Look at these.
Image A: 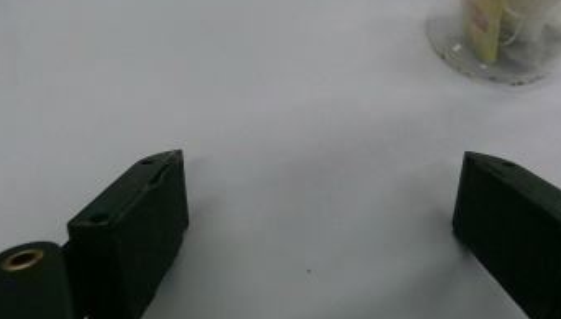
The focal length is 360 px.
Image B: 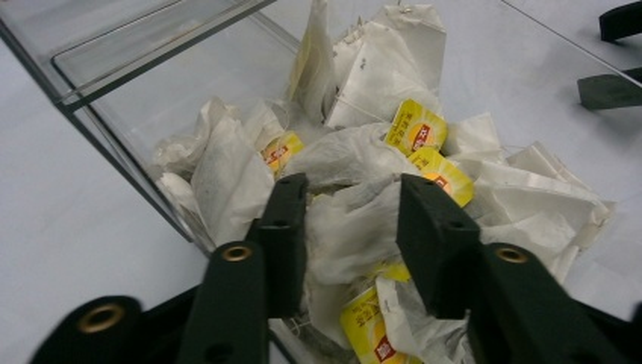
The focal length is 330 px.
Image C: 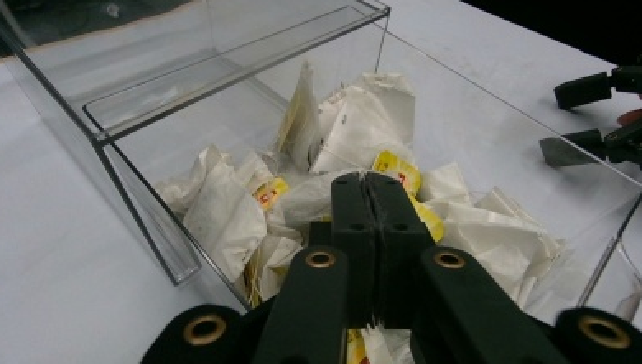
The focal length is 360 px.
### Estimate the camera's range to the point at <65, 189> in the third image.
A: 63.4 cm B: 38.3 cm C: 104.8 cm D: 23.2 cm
D: 23.2 cm

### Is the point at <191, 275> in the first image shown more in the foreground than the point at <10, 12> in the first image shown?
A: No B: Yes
B: Yes

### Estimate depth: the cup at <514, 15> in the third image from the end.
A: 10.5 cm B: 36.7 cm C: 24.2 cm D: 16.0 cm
A: 10.5 cm

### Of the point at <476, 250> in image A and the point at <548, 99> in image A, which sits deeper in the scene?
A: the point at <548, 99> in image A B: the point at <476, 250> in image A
A: the point at <548, 99> in image A

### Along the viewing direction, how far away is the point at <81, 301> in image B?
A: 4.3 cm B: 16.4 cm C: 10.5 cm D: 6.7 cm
B: 16.4 cm

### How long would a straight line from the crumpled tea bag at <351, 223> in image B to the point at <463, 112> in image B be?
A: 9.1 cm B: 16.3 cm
B: 16.3 cm

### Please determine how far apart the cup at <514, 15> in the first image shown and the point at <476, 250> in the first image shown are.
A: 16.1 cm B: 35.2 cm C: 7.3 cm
C: 7.3 cm

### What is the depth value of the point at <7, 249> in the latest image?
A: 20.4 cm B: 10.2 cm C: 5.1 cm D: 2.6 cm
A: 20.4 cm

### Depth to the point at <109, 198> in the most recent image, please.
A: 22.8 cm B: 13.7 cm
A: 22.8 cm

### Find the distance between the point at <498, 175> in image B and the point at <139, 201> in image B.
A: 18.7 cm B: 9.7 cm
A: 18.7 cm

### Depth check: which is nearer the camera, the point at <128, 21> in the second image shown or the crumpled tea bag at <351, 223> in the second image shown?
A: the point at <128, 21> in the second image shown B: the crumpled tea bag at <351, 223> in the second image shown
B: the crumpled tea bag at <351, 223> in the second image shown

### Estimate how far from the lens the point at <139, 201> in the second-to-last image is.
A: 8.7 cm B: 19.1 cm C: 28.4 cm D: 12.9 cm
B: 19.1 cm

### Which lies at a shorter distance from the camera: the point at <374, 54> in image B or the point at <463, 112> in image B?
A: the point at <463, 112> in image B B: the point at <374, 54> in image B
B: the point at <374, 54> in image B

